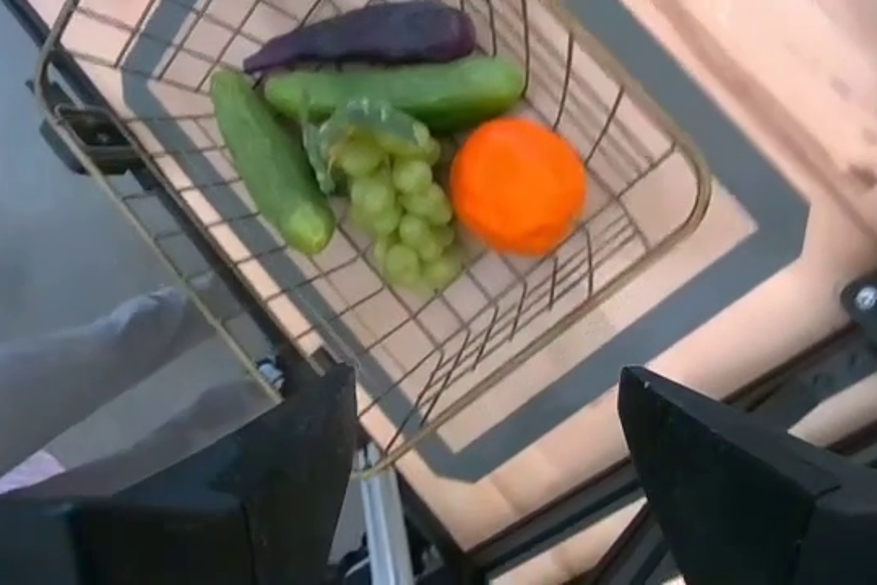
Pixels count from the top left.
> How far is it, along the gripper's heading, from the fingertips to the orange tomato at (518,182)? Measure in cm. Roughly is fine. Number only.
17
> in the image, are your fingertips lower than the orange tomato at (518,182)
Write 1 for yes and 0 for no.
1
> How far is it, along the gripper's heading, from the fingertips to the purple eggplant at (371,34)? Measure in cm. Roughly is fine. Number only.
25
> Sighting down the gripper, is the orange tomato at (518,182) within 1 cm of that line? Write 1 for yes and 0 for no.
0
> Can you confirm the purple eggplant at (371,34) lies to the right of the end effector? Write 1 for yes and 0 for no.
0
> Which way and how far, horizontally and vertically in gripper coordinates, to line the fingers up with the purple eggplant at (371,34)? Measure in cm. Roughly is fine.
6 left / 9 up
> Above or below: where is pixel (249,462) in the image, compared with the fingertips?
below
